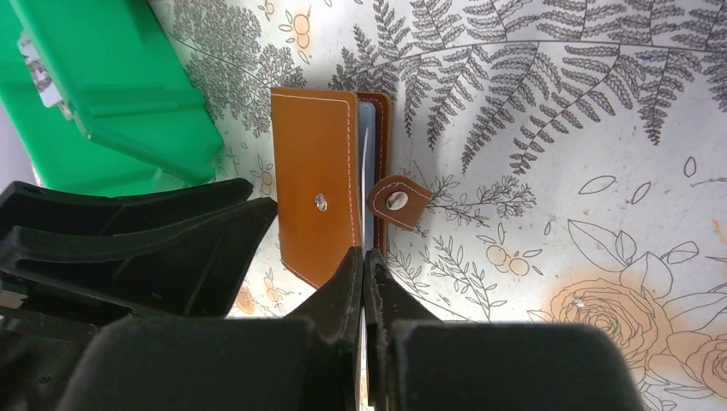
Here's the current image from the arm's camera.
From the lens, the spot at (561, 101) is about 0.133m away.
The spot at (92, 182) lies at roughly 0.284m from the camera.
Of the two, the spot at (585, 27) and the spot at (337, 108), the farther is the spot at (337, 108).
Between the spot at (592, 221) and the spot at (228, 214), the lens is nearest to the spot at (592, 221).
